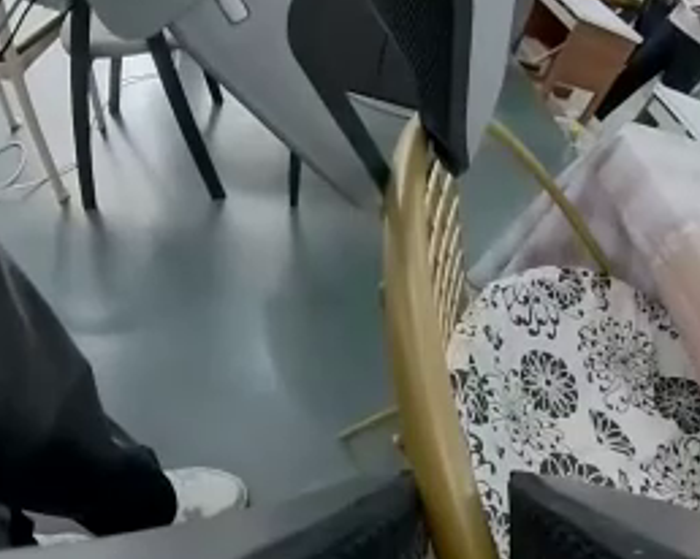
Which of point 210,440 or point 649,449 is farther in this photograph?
point 210,440

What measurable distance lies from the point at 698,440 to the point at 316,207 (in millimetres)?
992

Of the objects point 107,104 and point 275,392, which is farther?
point 107,104

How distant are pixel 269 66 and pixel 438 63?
5.8 cm

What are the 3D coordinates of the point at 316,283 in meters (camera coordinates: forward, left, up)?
(0.980, 0.080, -0.010)

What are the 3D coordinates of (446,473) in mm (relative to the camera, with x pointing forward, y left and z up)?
(102, -24, -52)

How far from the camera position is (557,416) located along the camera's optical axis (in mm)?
367

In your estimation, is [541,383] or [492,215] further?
[492,215]

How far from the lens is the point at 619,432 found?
361mm

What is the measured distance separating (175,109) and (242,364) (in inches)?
21.46

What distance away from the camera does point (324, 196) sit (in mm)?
1147

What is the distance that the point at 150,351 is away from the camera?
83.9 centimetres

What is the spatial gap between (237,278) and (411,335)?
886 mm

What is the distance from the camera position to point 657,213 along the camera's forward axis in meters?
0.33

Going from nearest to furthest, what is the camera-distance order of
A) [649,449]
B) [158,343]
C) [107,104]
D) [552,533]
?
[552,533]
[649,449]
[158,343]
[107,104]

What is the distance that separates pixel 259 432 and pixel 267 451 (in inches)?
1.56

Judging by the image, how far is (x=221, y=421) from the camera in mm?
778

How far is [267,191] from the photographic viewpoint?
3.705ft

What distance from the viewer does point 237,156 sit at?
1.19 m

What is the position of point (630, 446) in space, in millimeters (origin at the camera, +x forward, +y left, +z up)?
(351, -290, -185)

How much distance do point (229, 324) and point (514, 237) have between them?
2.013ft

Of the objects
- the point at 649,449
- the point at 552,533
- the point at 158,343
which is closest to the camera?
the point at 552,533

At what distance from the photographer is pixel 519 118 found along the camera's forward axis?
5.402ft
